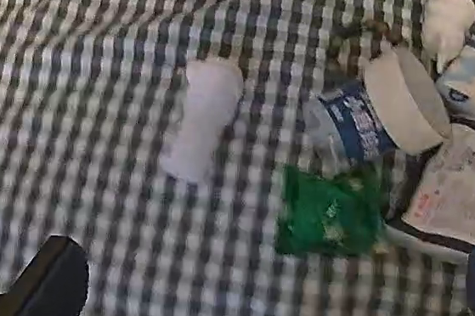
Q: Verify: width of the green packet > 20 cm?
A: no
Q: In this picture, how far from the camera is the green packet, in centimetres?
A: about 34.0 cm
